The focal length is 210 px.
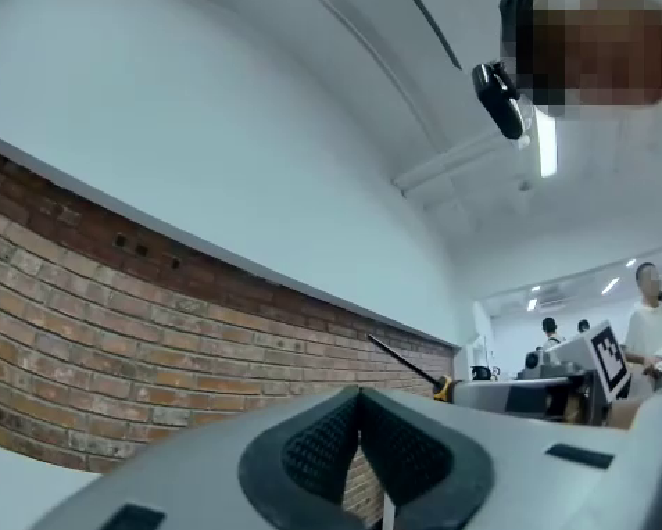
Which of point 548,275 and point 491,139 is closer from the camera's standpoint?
point 491,139

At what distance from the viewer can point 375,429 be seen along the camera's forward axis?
81 mm

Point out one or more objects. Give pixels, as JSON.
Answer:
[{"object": "screwdriver shaft", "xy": [401, 358]}]

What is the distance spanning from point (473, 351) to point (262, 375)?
3454 millimetres

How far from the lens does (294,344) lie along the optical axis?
0.887m

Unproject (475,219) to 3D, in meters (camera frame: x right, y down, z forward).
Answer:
(2.238, -0.757, 2.819)

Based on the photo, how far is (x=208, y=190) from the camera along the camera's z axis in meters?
0.669

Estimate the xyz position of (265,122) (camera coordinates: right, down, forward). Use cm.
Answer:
(-34.2, -72.1, 96.1)

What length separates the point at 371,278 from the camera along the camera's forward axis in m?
1.223

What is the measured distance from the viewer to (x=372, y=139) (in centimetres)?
200.7

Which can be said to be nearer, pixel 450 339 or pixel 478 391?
pixel 478 391

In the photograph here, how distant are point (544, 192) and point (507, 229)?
0.796 meters

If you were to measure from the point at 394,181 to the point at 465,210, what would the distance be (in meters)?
1.396

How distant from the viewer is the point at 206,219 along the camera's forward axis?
2.088 ft

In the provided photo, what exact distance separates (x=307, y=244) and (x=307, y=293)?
21.7 cm

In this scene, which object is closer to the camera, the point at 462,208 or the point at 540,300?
the point at 462,208

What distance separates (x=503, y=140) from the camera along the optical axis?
1.417m

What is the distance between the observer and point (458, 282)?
2798 millimetres
